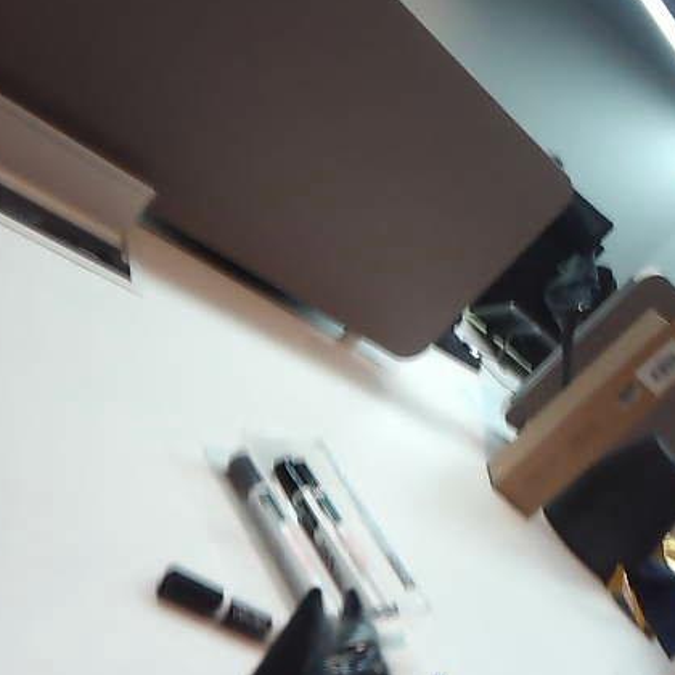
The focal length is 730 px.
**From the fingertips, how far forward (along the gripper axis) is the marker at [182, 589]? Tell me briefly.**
Estimated 19.7cm.

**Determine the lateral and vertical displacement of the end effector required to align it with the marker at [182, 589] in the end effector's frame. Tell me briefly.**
It's 10.4cm left and 21.9cm down in the gripper's frame.

